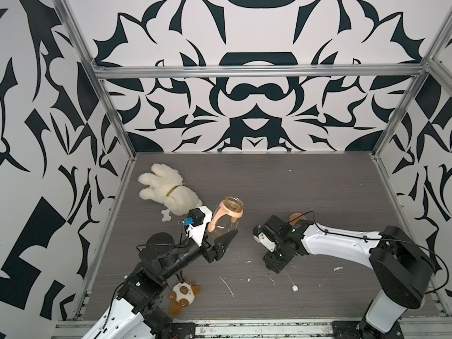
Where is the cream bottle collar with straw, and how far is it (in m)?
(294, 287), 0.835 m
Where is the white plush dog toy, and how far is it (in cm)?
(166, 187), 98.0 cm
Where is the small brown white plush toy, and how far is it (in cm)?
(183, 294), 80.5 cm
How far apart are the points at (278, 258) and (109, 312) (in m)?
0.458
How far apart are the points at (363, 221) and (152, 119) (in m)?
0.965
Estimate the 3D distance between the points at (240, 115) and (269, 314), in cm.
76.3
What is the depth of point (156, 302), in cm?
54.8
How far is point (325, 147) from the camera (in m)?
1.265
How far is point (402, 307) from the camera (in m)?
0.493
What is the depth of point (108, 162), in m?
1.085
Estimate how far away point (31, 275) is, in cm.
70.1
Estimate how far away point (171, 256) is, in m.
0.540
